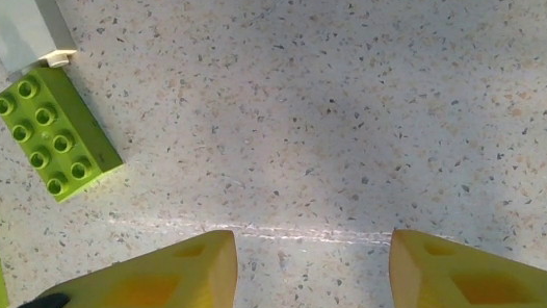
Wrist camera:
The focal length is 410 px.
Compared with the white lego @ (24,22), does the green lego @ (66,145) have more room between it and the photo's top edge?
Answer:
Yes
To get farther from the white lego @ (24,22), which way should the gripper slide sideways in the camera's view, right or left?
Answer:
Right
